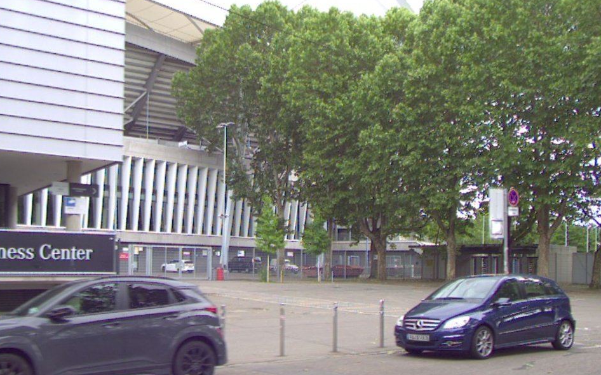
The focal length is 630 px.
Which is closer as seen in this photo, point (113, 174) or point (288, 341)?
point (288, 341)

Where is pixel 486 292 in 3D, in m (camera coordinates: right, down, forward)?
(3.58, 2.00, 12.70)

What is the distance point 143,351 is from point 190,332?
2.89 ft

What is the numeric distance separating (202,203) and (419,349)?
64.3 meters

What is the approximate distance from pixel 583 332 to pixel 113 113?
43.9ft

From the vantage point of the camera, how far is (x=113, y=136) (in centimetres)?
1639

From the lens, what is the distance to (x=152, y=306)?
325 inches

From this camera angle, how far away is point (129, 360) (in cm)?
785

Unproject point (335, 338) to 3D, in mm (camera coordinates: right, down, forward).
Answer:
(778, 3330, 14335)

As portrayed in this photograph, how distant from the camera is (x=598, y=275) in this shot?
55.5 metres

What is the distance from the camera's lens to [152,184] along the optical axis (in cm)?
7000

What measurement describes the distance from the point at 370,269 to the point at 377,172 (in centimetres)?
1876

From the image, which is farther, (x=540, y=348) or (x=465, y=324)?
(x=540, y=348)

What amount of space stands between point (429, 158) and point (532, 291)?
33.5 m

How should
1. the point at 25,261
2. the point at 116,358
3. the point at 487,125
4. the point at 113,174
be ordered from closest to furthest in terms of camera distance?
1. the point at 116,358
2. the point at 25,261
3. the point at 487,125
4. the point at 113,174

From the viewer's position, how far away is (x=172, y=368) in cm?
823

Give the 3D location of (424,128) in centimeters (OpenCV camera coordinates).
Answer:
(856, -388, 4661)

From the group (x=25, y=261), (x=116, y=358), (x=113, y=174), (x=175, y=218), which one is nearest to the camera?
(x=116, y=358)

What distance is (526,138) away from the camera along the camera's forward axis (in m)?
49.1

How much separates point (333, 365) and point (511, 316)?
174 inches

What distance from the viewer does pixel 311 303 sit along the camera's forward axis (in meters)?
23.5

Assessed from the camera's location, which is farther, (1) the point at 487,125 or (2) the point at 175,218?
(2) the point at 175,218

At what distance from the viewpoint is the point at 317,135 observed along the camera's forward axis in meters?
56.7
